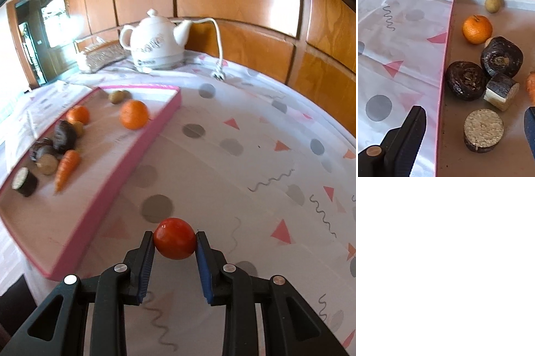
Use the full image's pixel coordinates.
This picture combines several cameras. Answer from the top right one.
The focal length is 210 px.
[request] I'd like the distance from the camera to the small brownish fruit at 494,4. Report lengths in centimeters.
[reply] Maybe 30.5 centimeters.
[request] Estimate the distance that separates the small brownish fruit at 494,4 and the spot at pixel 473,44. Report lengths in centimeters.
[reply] That's roughly 8.9 centimeters.
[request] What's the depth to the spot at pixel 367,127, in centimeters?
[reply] Around 21.4 centimeters.
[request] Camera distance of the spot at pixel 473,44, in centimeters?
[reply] Maybe 27.2 centimeters.
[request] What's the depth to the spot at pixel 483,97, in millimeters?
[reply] Around 226 millimeters.
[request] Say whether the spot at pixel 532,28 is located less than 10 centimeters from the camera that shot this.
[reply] Nope
